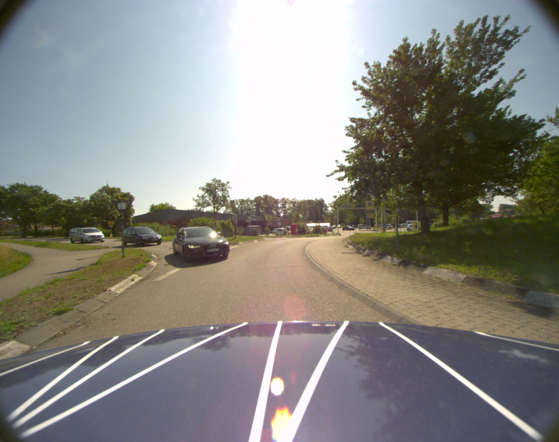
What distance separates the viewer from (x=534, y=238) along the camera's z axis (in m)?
6.35

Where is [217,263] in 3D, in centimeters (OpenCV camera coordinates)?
(-264, 170, 827)

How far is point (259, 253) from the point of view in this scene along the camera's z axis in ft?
33.6

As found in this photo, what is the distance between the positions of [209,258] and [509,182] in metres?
19.6

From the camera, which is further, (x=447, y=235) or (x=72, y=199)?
(x=72, y=199)

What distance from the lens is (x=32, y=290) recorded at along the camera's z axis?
5.45m

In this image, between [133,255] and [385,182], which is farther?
[133,255]

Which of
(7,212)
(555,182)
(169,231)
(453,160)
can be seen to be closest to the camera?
(453,160)

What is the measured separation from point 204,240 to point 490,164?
10.6 m

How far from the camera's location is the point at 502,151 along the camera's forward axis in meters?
7.39

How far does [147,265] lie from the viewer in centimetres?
808

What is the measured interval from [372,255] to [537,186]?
20.9 meters

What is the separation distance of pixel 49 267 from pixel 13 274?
1265 millimetres

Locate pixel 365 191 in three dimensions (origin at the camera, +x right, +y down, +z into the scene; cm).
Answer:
(416, -154, 964)

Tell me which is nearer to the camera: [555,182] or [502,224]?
[502,224]

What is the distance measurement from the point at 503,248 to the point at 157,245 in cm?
2105

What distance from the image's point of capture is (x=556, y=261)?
16.2ft

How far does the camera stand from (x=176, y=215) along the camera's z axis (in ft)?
171

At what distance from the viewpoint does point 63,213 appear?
40.4 metres

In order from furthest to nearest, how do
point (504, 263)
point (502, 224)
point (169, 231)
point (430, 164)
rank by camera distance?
point (169, 231) > point (502, 224) > point (430, 164) > point (504, 263)

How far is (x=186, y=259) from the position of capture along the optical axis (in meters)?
7.89

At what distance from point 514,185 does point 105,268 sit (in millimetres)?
25770

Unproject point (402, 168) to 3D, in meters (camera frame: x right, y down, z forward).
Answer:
(6.27, -2.82, 10.06)
